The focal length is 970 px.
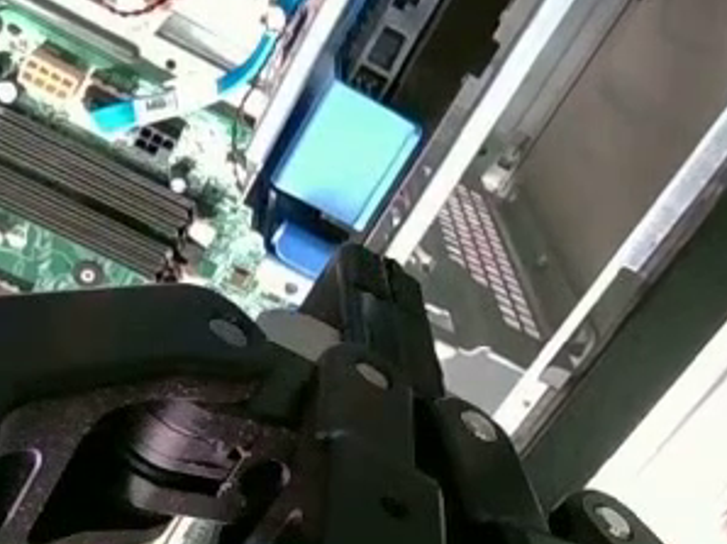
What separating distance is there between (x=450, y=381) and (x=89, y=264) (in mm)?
186

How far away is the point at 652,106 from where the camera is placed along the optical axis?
288 mm

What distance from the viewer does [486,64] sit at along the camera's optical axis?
207 millimetres

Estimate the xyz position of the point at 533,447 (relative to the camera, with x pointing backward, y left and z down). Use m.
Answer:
(-0.223, -0.039, 0.041)

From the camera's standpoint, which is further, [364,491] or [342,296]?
[342,296]

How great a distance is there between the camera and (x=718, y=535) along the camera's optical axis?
452mm

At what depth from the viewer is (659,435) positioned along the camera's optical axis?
1.424 ft

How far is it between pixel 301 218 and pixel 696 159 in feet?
0.27

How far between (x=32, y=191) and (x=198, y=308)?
0.844 ft

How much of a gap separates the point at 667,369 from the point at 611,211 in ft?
0.25

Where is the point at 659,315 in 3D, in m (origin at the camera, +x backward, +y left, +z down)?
(-0.209, -0.063, 0.010)

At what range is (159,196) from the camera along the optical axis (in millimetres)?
351

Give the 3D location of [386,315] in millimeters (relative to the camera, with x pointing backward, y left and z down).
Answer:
(-147, -3, 7)

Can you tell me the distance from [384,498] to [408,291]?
0.220 feet

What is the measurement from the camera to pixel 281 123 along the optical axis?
21.6 cm

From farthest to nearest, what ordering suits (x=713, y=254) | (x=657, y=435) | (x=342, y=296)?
(x=657, y=435) > (x=713, y=254) > (x=342, y=296)

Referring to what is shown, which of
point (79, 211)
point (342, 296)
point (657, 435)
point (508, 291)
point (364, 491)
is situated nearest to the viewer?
point (364, 491)

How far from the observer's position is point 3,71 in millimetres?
332

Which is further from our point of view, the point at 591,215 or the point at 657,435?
the point at 657,435

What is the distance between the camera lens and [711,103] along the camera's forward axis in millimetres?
250

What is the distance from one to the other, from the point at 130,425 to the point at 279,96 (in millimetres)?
122

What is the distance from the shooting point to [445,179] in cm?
21.6
